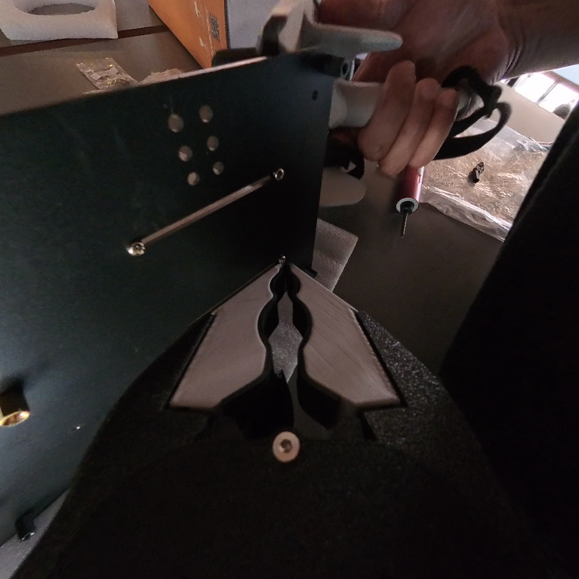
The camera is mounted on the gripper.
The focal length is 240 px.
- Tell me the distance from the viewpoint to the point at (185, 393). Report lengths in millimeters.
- Approximately 66 millimeters
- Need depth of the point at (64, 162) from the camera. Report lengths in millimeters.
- Approximately 60 millimeters
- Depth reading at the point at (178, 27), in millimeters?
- Approximately 308 millimeters
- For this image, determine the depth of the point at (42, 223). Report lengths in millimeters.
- Approximately 63 millimeters
